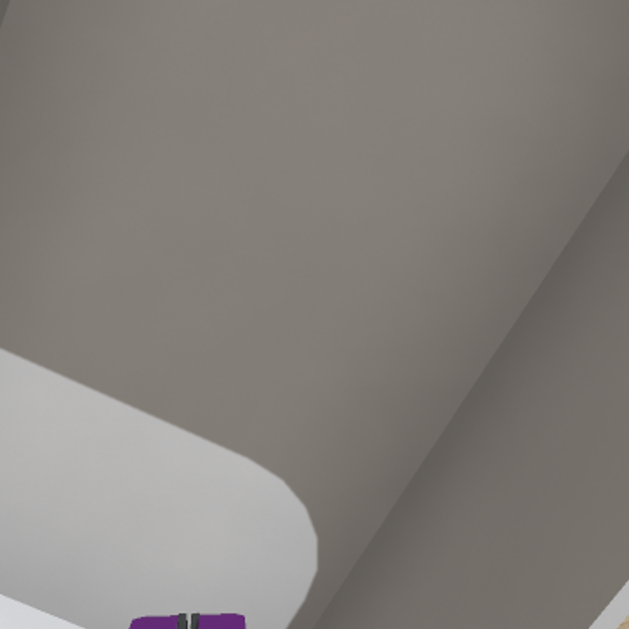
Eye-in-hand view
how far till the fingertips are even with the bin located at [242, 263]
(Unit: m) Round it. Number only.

0.09

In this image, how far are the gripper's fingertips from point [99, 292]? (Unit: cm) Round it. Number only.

9

